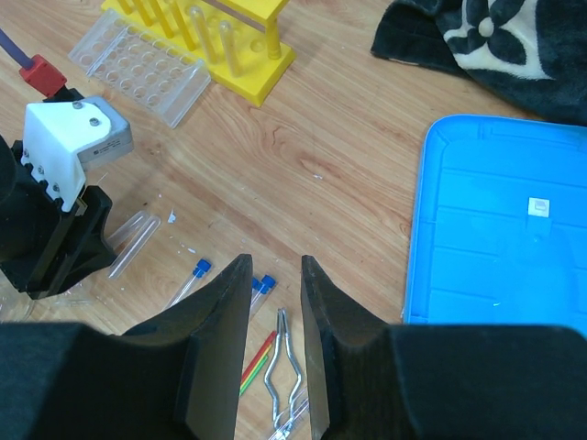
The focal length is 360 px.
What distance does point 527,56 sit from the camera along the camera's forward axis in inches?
12.75

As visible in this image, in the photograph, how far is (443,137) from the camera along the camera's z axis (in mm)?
379

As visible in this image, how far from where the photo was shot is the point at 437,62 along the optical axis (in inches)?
15.48

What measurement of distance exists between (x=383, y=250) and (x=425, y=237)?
43 mm

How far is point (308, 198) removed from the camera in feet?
1.232

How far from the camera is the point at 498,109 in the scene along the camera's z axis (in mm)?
391

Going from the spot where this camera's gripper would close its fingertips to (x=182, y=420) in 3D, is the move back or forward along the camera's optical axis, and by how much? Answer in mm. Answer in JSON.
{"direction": "back", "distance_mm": 86}

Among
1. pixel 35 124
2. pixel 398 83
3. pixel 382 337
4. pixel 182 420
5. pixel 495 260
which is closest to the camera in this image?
pixel 382 337

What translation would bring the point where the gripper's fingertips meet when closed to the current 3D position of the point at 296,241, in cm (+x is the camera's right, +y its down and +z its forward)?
(1.3, 0.5, 21.6)

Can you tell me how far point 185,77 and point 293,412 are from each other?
350 millimetres

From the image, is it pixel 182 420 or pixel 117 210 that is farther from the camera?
pixel 117 210

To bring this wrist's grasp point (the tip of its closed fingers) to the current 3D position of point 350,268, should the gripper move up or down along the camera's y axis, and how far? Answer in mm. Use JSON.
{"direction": "down", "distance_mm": 31}

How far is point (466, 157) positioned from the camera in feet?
1.223

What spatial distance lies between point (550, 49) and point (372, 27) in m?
0.191

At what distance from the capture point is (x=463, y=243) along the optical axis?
352 millimetres

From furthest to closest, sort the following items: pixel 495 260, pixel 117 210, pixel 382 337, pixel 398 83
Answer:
pixel 398 83
pixel 117 210
pixel 495 260
pixel 382 337

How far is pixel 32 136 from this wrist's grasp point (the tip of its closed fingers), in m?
0.201

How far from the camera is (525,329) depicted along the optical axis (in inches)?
1.33

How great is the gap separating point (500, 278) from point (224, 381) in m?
0.336

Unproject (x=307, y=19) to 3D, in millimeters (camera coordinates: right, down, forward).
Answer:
(20, -239, 427)

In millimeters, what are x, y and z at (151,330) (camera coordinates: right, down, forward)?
(-28, 23, 72)

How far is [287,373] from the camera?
0.335m

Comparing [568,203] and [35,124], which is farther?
[568,203]

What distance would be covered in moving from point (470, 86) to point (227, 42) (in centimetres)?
27.1

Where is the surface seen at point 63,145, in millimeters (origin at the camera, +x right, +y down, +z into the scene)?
(-141, -45, 219)

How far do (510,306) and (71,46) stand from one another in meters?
0.567

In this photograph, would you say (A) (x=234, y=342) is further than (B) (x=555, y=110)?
No
